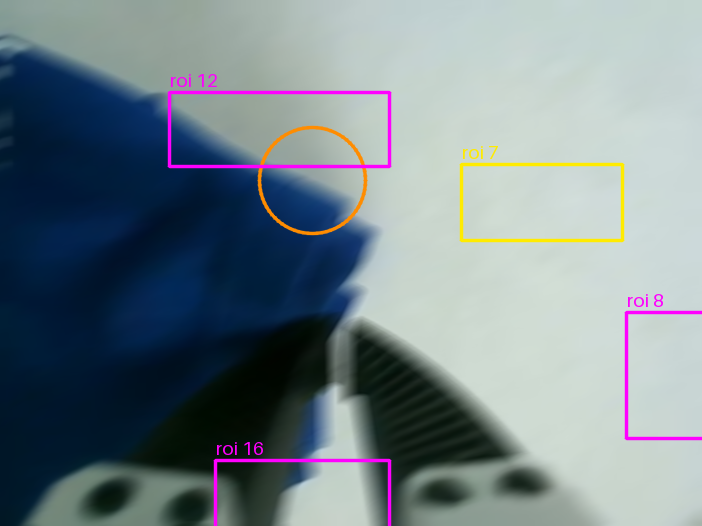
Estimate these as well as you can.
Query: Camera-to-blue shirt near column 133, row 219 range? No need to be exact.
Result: 5 inches
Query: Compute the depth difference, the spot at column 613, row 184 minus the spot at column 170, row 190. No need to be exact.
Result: 1 inch
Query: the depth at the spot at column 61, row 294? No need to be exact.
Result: 5 inches
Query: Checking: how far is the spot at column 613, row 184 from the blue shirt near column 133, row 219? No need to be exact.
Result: 5 inches
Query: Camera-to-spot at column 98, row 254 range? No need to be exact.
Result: 5 inches
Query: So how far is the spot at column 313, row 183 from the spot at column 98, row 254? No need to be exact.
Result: 2 inches
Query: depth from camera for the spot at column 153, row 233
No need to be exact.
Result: 5 inches
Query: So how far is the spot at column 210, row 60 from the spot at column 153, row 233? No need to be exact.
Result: 2 inches
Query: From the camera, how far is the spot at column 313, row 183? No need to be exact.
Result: 5 inches
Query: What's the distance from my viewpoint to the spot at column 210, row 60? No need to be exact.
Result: 5 inches
